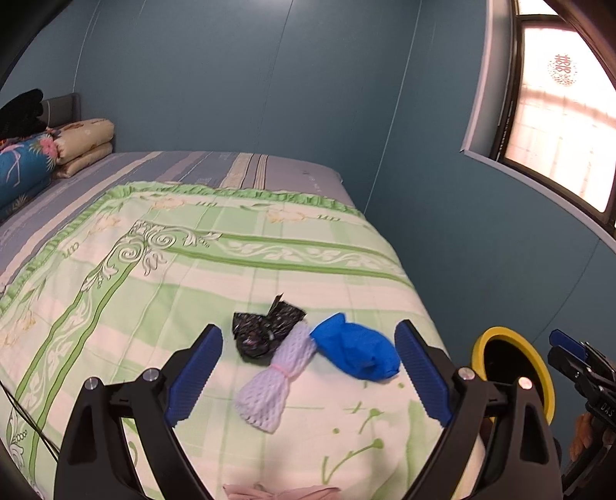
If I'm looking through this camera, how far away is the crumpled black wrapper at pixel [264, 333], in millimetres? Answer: 293 millimetres
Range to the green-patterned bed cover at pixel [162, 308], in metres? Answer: 0.323 metres
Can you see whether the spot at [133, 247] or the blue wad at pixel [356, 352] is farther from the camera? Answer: the spot at [133, 247]
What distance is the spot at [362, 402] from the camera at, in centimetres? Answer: 25.6 centimetres
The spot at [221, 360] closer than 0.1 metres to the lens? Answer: nope
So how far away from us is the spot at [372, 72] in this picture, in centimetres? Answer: 114.3 centimetres
